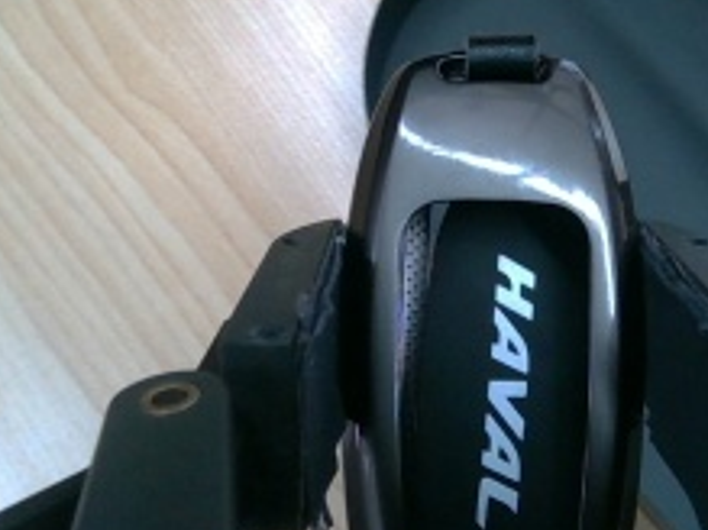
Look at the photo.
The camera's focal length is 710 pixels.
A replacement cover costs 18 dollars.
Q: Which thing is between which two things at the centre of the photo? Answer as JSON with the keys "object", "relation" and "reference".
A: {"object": "key fob", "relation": "between", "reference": "gripper fingers"}
Q: Which is farther out, pixel (686, 521) or pixel (360, 56)? Answer in a sentence.
A: Pixel (360, 56) is further away.
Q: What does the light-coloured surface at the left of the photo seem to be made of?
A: Wood
Q: Could you tell me how far apart pixel (318, 379) and the glossy black car key fob at (496, 347) really are? Answer in a sentence.
A: I'd say 22 millimetres.
Q: Guess how far the glossy black car key fob at (496, 347) is from the lens. Tell me briefly.
A: Roughly 86 millimetres.
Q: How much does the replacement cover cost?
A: 18 dollars
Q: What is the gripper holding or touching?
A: A HAVAL car key fob
Q: Pixel (496, 344) is how far from the camera? Tell me briefly.
A: Somewhere near 86 millimetres.
